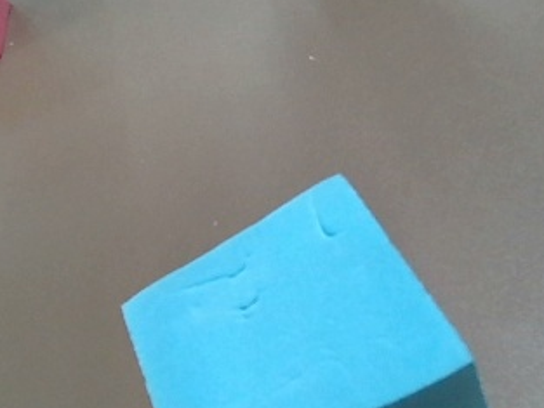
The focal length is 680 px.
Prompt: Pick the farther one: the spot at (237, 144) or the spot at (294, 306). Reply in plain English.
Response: That's the spot at (237, 144).

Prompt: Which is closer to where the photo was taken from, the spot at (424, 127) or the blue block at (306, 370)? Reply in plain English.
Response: The blue block at (306, 370) is closest.

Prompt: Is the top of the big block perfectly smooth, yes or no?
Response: No

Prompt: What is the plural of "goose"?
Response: Geese

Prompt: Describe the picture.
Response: A light blue, foam-like block with a few dents in its top is seen close up against a plain brownish-grey surface, with a bit of something red at the top left edge.

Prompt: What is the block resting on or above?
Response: A plain brownish-grey surface

